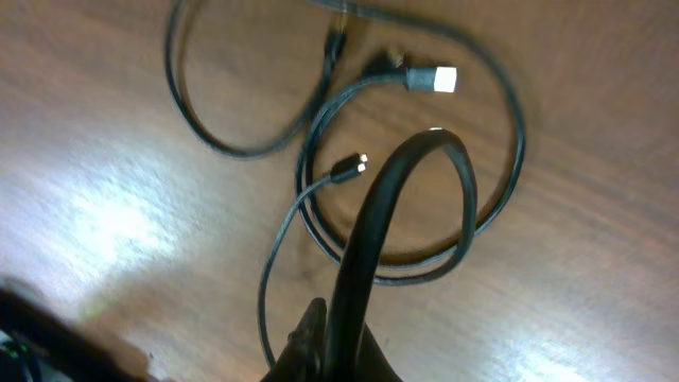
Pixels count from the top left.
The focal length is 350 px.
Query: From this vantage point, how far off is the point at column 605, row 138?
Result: 21.1 cm from the camera.
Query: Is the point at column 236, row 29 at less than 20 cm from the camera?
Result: No.
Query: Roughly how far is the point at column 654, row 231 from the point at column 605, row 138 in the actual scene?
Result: My estimate is 6.5 cm.
